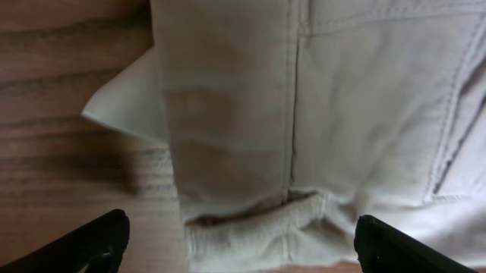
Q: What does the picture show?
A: A close-up of a pale, stitched piece of fabric on a brown wood-grain surface, with two dark gripper tips at the bottom corners.
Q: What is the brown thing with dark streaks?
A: It is a surface with a wood-grain look.
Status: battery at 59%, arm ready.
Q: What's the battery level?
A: 59%
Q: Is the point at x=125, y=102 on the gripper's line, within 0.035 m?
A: nope
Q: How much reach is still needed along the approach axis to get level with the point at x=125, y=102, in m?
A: 0.006 m
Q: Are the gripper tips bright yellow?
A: No, the gripper tips are black.
